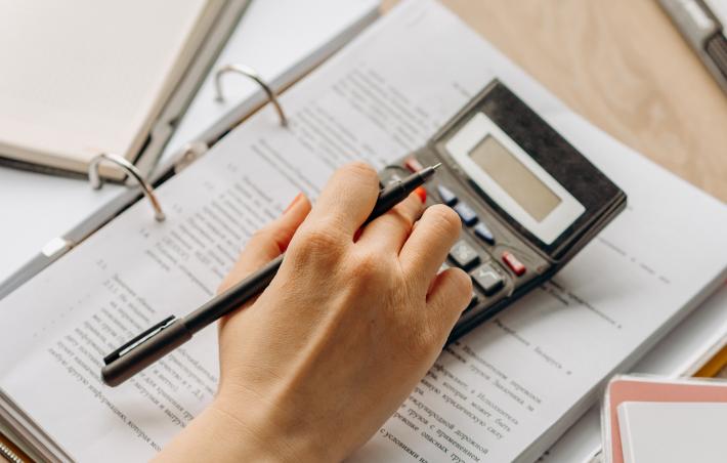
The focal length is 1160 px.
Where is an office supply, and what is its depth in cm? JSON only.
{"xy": [227, 299], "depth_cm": 41.5}
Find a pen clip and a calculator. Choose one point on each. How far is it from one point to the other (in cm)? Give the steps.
Pen clip: at (138, 340), depth ~ 41.9 cm
Calculator: at (511, 199), depth ~ 45.8 cm
Gap across the image ~ 15.0 cm
Depth gap = 45.8 - 41.9 = 3.9 cm
Total distance = sqrt(gap across the image**2 + depth gap**2) = sqrt(15.0**2 + 3.9**2) = 15.5 cm
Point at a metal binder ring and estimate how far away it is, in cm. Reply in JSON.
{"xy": [131, 173], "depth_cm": 46.6}
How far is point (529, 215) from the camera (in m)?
0.453
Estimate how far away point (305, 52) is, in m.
0.530
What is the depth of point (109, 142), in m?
0.492
